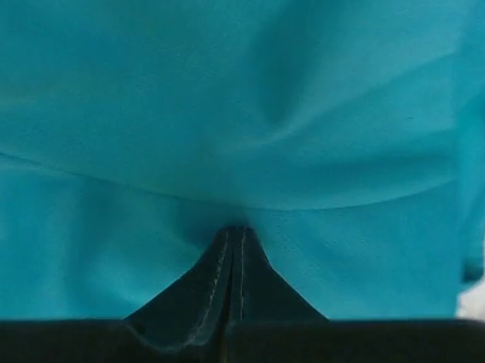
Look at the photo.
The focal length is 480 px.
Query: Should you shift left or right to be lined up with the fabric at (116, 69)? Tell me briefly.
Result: The lateral correction needed for the fabric at (116, 69) is to the left.
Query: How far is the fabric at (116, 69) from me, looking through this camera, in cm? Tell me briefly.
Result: The distance between the lens and the fabric at (116, 69) is 12.9 centimeters.
